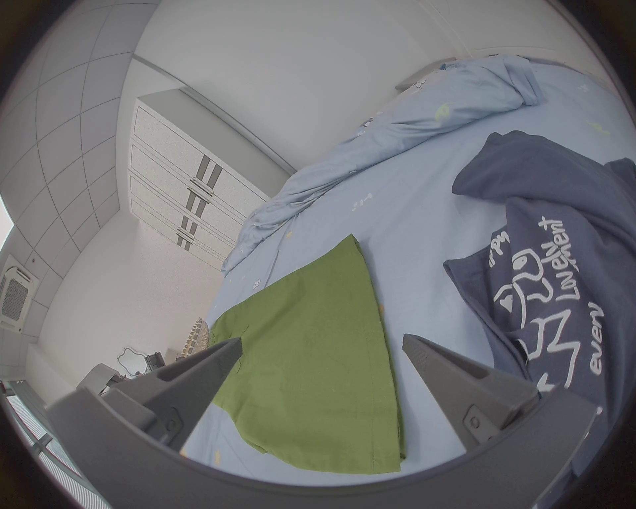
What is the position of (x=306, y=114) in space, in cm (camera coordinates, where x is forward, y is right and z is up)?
(118.2, -8.3, 116.5)

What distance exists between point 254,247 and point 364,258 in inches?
30.04

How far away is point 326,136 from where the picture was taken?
4.274 ft

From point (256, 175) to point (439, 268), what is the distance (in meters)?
1.418

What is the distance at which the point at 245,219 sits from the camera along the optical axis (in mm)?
1362

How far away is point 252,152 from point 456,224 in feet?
5.343

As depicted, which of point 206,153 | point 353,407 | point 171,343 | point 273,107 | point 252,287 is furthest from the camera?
point 171,343

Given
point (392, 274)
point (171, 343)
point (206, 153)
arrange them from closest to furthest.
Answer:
point (392, 274) < point (206, 153) < point (171, 343)

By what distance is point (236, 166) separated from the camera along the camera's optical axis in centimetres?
113.6

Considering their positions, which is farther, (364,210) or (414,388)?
(364,210)

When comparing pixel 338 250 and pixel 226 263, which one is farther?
pixel 226 263

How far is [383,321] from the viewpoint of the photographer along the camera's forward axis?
0.533 ft

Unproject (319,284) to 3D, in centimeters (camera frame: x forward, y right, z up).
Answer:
(27.0, 0.4, -4.7)

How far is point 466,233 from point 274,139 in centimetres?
169.7

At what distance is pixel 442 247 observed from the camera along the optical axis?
15.3 centimetres

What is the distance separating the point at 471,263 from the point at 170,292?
129.82 inches

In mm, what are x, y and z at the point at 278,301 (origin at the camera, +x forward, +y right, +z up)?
(324, -76, -91)

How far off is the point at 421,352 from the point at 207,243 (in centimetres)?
216.0

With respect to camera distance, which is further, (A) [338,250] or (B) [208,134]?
(B) [208,134]

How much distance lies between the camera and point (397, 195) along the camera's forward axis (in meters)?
0.258

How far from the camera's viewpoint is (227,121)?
121.5 cm

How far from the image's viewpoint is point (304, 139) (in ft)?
4.418

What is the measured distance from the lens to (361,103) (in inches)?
41.46
